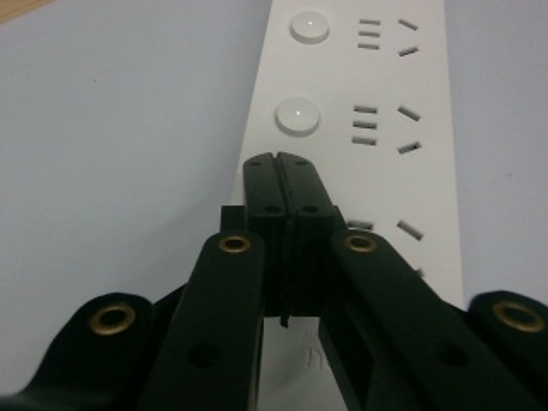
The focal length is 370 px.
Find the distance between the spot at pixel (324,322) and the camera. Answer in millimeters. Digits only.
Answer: 82
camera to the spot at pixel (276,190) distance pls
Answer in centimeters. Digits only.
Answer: 8.9
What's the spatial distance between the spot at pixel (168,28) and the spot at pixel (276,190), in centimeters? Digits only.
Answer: 14.2
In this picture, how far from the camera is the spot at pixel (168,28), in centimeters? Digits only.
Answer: 18.7
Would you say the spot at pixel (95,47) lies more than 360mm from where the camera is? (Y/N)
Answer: N
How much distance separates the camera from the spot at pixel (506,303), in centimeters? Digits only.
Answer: 6.5
